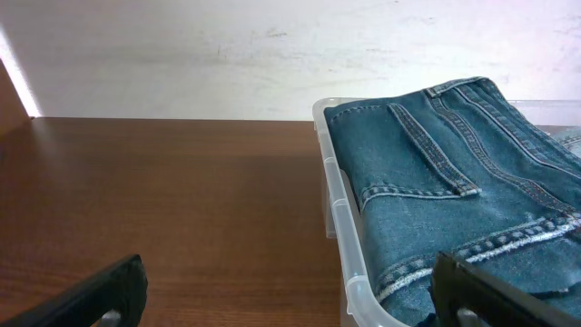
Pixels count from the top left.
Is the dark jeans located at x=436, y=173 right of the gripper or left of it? Right, as far as I can tell.
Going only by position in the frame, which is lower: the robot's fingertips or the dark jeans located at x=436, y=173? In the frame, the robot's fingertips appear lower than the dark jeans located at x=436, y=173.
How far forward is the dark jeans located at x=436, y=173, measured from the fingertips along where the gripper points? Approx. 5.0 inches.
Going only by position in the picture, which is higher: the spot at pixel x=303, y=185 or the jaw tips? In the picture, the spot at pixel x=303, y=185 appears higher than the jaw tips.
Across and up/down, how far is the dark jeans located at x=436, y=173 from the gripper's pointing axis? Shift 4.4 inches to the right and 1.3 inches down.
